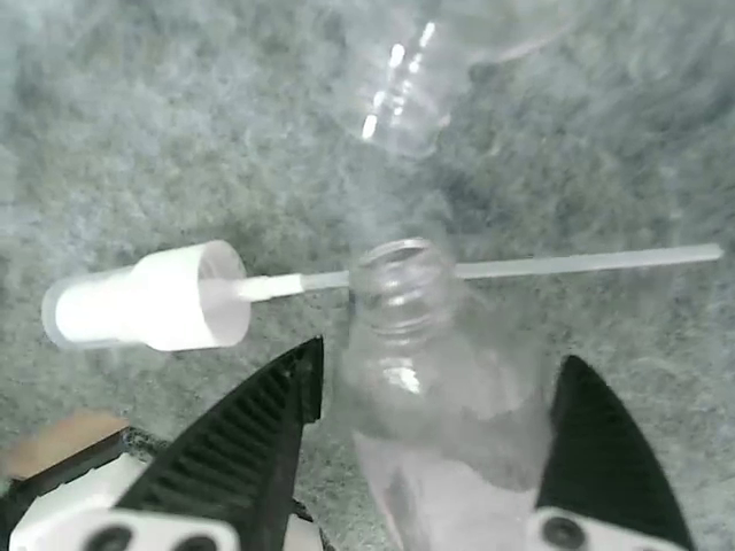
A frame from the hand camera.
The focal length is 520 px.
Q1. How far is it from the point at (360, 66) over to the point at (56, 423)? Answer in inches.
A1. It comes to 5.5 in.

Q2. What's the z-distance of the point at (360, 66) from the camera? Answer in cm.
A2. Its depth is about 9.9 cm.

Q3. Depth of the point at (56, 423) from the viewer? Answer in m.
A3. That's 0.158 m.

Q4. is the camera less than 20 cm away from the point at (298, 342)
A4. yes

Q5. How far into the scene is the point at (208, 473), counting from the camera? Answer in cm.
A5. It's roughly 9.0 cm from the lens.

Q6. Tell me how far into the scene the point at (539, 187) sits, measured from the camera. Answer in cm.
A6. About 10.7 cm from the camera.

